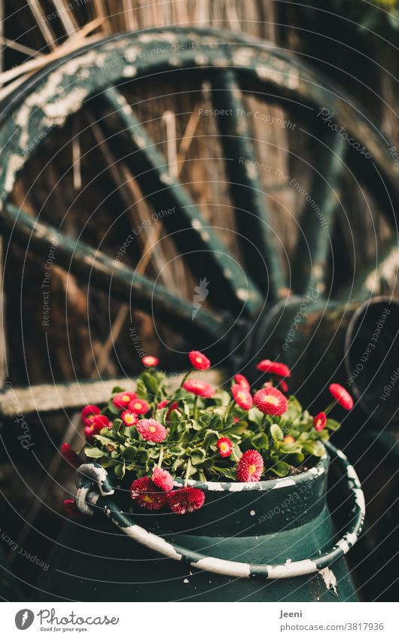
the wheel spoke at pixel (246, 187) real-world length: 315 mm.
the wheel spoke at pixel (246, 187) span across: 41 mm.
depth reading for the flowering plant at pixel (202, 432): 816 mm.
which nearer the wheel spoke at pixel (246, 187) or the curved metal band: The curved metal band.
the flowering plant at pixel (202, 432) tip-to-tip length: 258 mm.
